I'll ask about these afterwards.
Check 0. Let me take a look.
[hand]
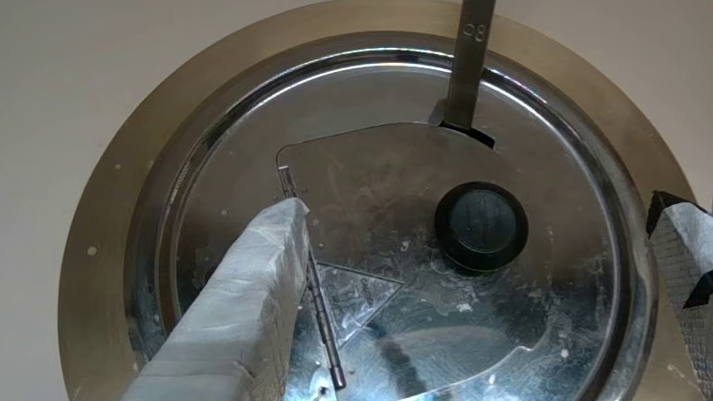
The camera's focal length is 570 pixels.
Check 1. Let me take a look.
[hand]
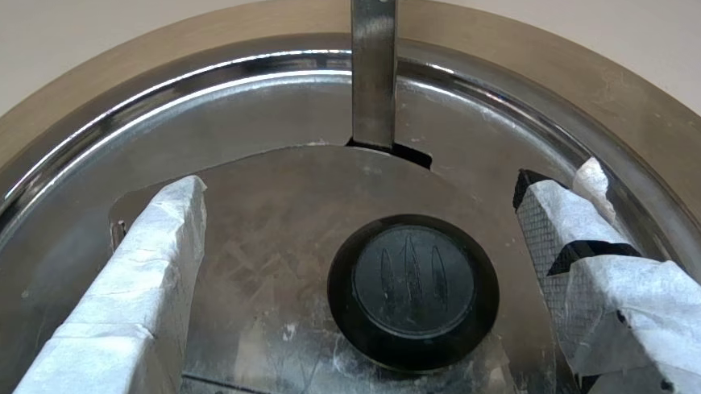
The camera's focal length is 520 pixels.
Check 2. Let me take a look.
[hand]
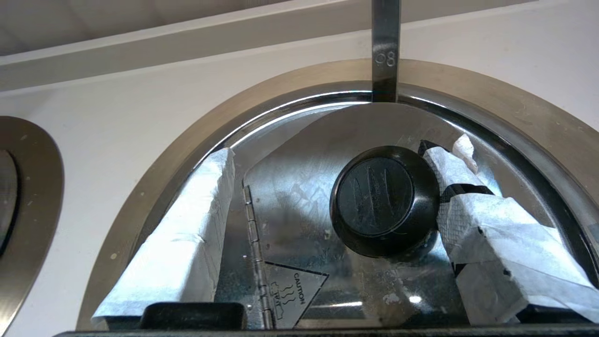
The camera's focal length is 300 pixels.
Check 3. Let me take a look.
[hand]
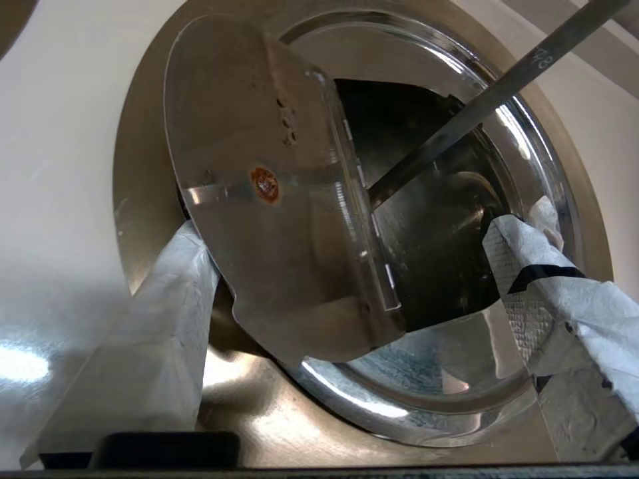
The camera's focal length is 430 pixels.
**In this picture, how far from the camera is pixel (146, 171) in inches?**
I'd estimate 6.0 in.

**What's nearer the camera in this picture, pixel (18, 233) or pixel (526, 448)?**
Pixel (18, 233) sits closer.

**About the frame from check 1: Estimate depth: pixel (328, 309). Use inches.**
Approximately 5.9 in.

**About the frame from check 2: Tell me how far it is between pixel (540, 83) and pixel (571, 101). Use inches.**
They're about 0.8 in apart.

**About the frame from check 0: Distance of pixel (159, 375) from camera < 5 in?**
Yes.

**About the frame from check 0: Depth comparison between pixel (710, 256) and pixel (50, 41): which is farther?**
Pixel (50, 41) is further away.

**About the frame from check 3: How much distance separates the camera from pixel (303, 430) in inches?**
I'd say 5.6 in.

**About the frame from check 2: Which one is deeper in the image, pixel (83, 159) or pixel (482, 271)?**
Probably pixel (83, 159).

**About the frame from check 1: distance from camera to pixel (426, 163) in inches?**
The depth is 7.3 in.

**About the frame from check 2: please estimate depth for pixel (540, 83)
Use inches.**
Close to 7.6 in.

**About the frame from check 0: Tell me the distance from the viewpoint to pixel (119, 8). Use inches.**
Pixel (119, 8) sits about 13.5 in away.

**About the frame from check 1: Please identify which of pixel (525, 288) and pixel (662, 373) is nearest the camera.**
Pixel (662, 373) is closer to the camera.

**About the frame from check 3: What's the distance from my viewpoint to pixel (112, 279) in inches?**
5.7 in or so.

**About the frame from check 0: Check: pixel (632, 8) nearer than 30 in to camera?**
Yes.

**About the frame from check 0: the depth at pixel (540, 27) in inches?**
12.8 in, roughly.

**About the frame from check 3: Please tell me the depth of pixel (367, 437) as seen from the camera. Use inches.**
About 5.9 in.

